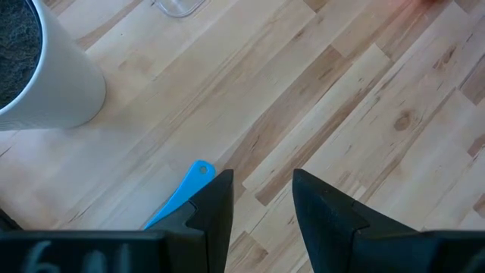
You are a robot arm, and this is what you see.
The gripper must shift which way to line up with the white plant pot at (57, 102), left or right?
left
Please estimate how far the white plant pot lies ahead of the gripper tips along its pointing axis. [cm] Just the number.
12.1
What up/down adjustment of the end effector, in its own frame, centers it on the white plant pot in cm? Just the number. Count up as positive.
1.1
